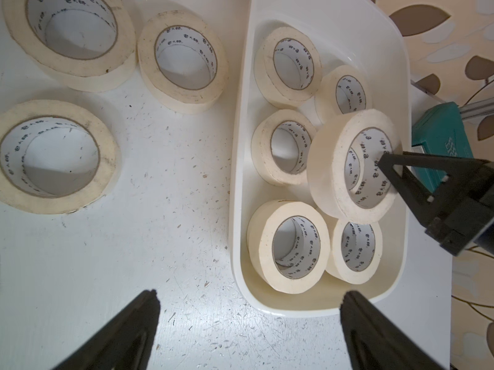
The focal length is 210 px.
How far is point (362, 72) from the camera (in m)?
0.425
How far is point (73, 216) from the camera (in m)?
0.246
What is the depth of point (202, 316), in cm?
30.1
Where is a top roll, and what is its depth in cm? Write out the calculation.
Location: (286, 41)
Edge pixels: (259, 88), (314, 47)
Size in the image = √((314 - 259)² + (88 - 47)²) = 69 px
True size ≈ 12.1 cm
Distance = focal length × true size / size in the image = 210 × 12.1 / 69 = 36.8 cm
